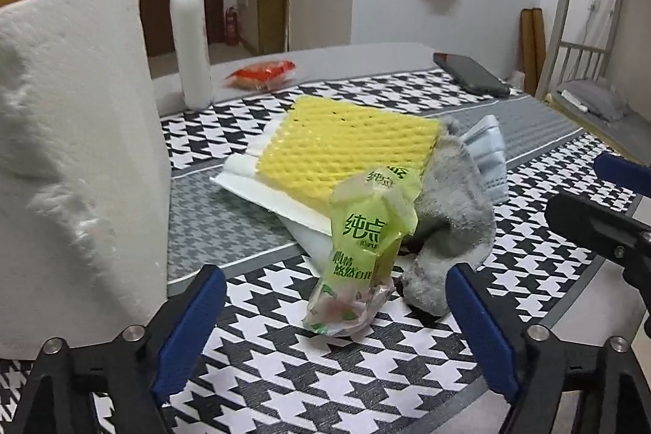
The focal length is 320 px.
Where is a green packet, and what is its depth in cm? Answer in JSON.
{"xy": [367, 234], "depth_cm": 12.6}
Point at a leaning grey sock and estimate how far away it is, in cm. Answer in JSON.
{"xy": [452, 218], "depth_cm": 15.9}
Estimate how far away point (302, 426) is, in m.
0.110
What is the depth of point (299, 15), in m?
1.776
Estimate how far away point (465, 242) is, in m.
0.159
